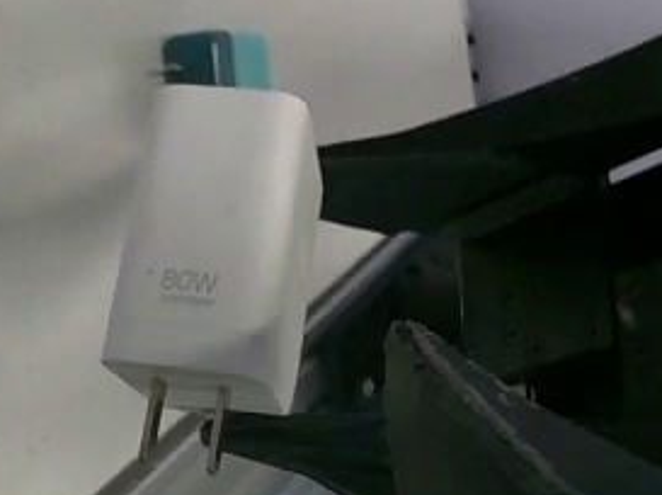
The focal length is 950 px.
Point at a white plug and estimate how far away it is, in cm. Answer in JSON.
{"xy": [207, 316], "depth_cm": 16.9}
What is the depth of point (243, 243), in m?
0.173
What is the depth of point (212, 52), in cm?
38.7
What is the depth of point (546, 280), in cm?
23.3
